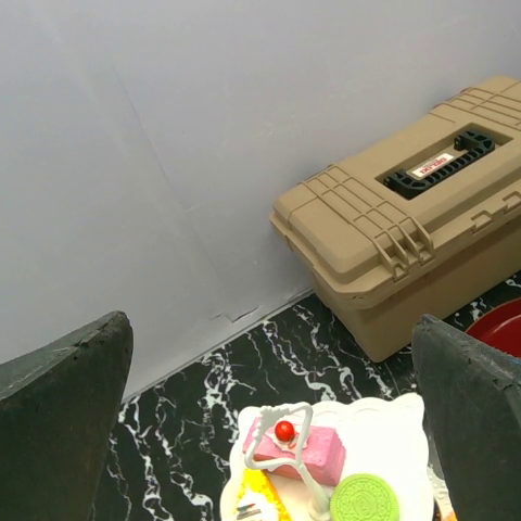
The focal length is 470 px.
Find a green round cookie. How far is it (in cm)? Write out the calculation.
Position in the image: (365, 502)
Opposite edges: (332, 497), (396, 497)
Span in pixels = 396 - 332 = 64 px
Actual span ≈ 4.1 cm
Distance from the camera = focal length * actual span / span in pixels = 470 * 4.1 / 64 = 30.1 cm
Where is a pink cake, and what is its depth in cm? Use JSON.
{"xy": [322, 453], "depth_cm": 31.0}
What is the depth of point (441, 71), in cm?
74.7
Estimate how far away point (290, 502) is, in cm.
32.5
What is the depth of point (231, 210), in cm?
73.7
